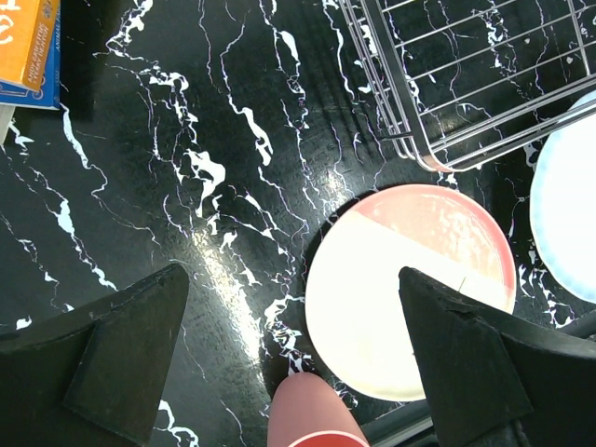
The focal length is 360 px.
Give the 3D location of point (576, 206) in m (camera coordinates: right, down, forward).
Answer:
(0.266, -0.020, 0.344)

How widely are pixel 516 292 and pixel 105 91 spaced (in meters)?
0.428

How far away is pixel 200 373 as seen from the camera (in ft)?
1.094

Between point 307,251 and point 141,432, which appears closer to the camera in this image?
point 141,432

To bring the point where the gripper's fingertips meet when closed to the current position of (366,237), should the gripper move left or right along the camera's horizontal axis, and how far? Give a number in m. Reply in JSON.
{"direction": "right", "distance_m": 0.063}

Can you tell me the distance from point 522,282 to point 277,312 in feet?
0.827

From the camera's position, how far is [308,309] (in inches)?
12.80

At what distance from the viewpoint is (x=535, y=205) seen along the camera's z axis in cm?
31.7

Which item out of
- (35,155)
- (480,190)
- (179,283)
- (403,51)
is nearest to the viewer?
(179,283)

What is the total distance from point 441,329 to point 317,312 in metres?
0.229

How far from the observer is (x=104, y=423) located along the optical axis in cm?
8.5

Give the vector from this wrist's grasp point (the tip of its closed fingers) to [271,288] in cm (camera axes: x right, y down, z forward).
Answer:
(-2.4, 3.7, 18.4)

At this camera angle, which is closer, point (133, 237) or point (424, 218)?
point (133, 237)

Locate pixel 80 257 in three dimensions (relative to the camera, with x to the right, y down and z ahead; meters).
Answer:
(-0.187, 0.026, 0.308)

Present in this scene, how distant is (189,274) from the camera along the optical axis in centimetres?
32.2

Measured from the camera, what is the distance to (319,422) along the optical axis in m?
0.252

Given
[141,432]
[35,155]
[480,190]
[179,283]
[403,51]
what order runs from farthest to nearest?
1. [480,190]
2. [403,51]
3. [35,155]
4. [179,283]
5. [141,432]

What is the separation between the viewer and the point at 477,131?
338 mm

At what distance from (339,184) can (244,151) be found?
90 millimetres

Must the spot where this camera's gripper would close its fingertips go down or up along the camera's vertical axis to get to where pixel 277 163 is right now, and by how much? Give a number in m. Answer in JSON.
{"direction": "up", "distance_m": 0.075}

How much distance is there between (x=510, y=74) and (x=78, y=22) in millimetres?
382

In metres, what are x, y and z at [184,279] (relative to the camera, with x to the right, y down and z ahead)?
(-0.046, 0.021, 0.145)

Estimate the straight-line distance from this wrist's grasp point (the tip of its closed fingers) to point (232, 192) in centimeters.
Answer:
18.6

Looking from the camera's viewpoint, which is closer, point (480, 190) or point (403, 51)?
point (403, 51)

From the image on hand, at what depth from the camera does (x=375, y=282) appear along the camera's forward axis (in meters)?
0.340

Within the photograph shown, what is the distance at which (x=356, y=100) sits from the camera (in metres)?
0.325

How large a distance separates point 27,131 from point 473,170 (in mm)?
393
